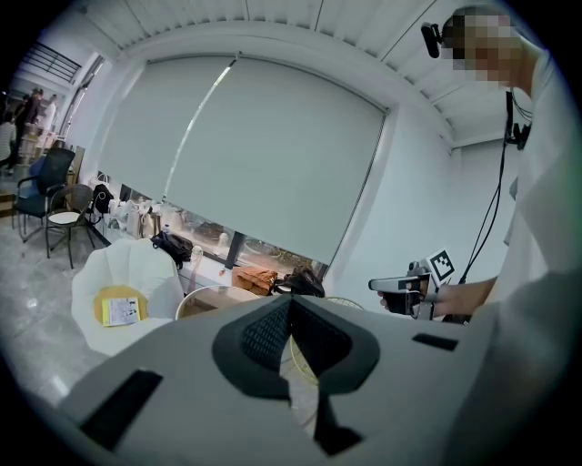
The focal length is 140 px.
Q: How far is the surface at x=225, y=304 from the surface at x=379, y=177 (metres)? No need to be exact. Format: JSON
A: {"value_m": 1.62}
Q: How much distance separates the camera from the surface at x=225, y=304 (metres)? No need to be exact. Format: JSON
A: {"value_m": 0.94}
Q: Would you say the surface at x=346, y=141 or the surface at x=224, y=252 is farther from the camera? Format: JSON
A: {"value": "surface at x=224, y=252"}
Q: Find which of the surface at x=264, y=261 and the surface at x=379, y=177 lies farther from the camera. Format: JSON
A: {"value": "surface at x=264, y=261"}
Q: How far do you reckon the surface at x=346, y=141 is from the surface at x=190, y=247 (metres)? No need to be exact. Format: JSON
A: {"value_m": 1.66}
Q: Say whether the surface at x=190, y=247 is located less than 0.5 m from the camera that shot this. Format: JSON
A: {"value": false}
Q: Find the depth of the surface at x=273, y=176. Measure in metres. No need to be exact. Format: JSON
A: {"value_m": 1.08}
